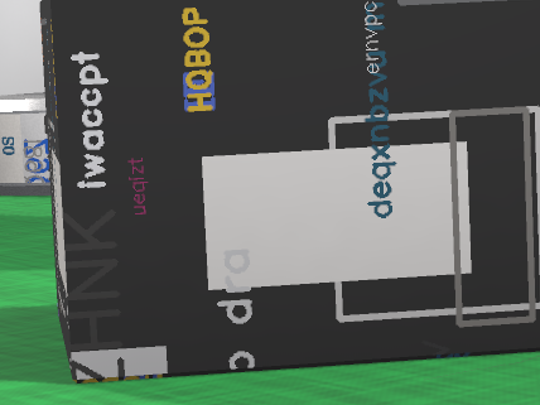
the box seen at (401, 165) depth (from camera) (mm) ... 322
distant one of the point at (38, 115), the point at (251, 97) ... point at (38, 115)
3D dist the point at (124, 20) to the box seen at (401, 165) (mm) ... 53
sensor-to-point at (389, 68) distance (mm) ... 320
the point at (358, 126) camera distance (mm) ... 320
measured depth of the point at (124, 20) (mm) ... 313
